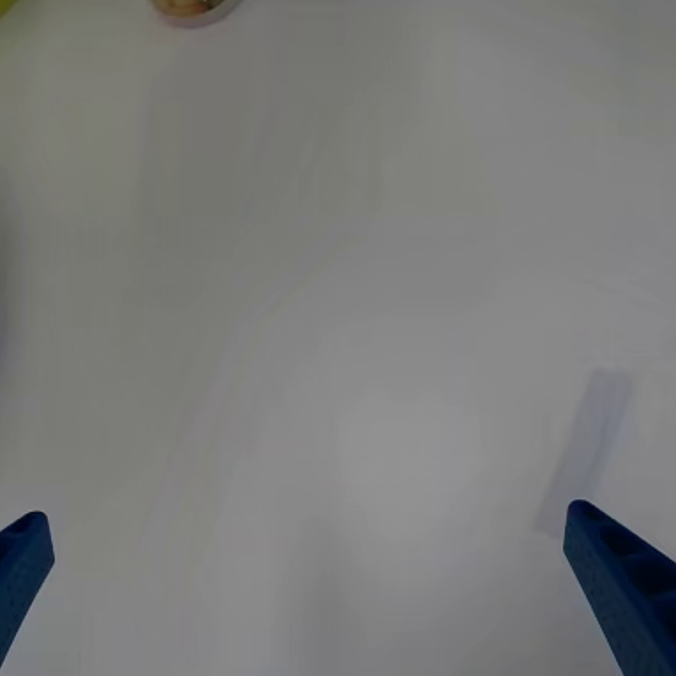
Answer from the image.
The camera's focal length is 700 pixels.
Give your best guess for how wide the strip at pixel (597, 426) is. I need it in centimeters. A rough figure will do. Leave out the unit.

2

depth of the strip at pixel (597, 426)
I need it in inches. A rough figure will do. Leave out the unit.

13

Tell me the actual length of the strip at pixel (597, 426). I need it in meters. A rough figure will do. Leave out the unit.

0.08

